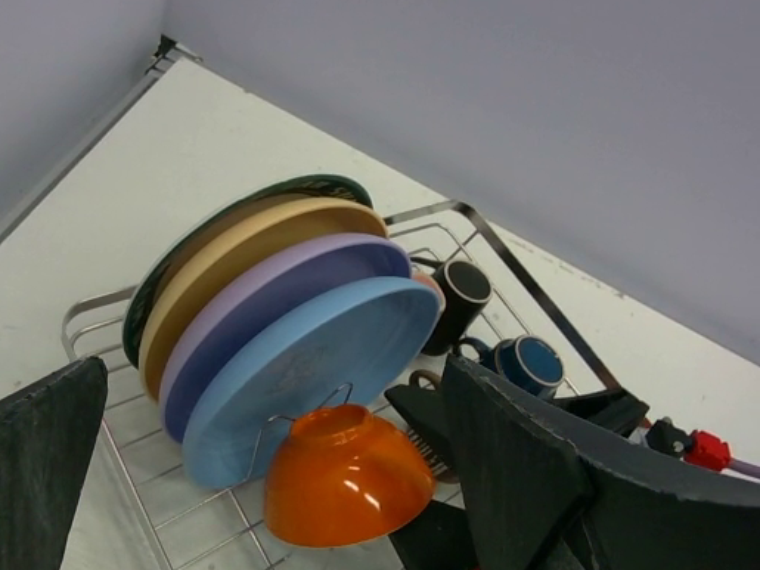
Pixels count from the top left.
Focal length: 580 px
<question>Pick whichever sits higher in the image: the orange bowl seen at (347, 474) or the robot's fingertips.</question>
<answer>the robot's fingertips</answer>
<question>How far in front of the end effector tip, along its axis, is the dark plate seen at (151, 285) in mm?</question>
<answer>146</answer>
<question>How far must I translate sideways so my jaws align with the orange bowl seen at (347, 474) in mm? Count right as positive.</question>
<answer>37</answer>
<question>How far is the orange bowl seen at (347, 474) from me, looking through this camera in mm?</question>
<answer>347</answer>
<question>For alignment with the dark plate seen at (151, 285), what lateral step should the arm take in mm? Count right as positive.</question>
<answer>-75</answer>
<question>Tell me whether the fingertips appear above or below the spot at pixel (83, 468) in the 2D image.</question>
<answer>above</answer>
